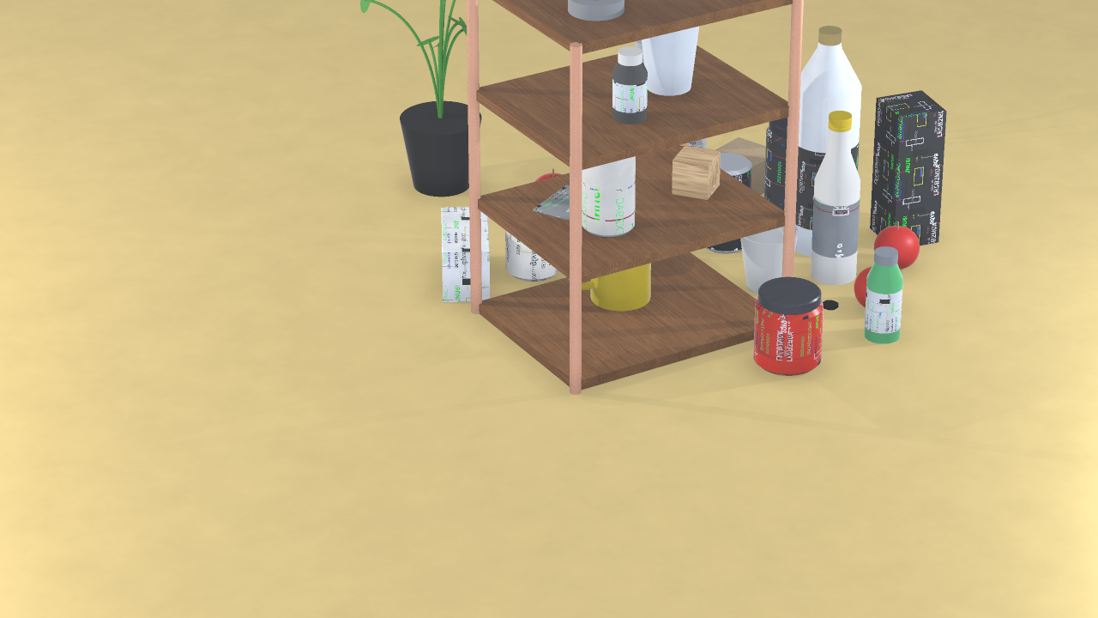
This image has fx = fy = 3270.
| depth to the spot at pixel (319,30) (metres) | 5.1 |
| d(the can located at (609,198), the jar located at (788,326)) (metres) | 0.3 |
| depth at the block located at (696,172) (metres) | 4.1 |
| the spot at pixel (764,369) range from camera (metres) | 4.1 |
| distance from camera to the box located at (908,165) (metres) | 4.3 |
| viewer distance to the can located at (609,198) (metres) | 4.0 |
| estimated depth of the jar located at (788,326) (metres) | 4.0 |
